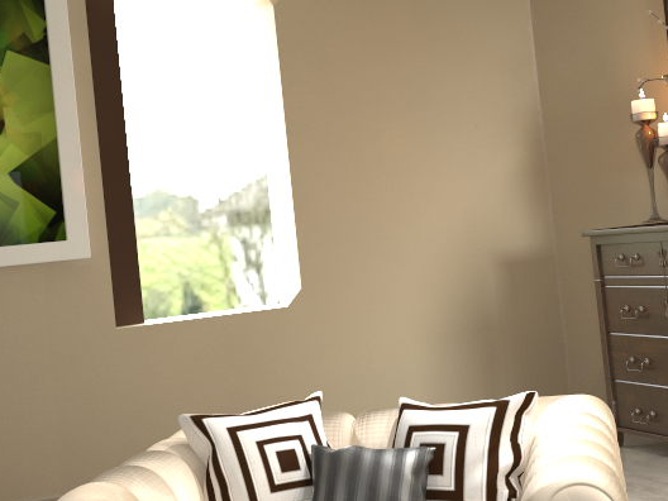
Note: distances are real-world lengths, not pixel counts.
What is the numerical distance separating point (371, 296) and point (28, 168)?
60.2 inches

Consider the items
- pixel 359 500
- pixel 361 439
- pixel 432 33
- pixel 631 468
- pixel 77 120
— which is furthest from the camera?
pixel 432 33

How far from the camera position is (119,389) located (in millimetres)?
4412

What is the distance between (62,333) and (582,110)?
2396mm

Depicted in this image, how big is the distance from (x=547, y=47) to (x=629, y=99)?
2.09ft

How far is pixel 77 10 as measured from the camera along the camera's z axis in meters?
4.38

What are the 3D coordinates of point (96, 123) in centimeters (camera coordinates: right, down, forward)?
(-96, -51, 451)

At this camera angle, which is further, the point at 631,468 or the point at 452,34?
the point at 452,34

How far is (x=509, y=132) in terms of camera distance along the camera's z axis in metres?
5.12

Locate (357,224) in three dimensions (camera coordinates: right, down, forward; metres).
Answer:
(0.10, -0.11, 4.82)

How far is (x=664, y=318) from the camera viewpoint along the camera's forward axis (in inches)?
152

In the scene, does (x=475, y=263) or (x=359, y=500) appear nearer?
(x=359, y=500)

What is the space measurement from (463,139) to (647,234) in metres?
1.34

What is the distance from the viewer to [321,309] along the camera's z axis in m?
4.74

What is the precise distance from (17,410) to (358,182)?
66.0 inches

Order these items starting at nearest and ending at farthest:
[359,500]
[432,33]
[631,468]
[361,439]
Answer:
1. [359,500]
2. [361,439]
3. [631,468]
4. [432,33]

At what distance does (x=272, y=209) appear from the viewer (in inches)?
195

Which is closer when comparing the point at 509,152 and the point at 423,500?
the point at 423,500

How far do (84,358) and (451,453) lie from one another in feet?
9.00

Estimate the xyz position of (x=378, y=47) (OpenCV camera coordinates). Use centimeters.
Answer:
(20, -89, 488)

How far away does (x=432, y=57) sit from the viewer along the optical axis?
498 cm

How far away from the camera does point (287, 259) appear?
4.83 meters

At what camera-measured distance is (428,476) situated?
1.89 metres
